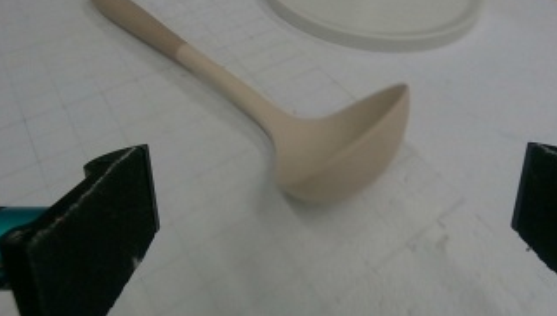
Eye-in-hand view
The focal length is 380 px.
Report the depth value at the ladle at (273, 117).
=> 9.6 inches
The spot at pixel (530, 297) or the spot at pixel (377, 44): which one is farther away from the camera?
=> the spot at pixel (377, 44)
How far away from the viewer does the spot at pixel (504, 132) sit?
=> 9.5 inches
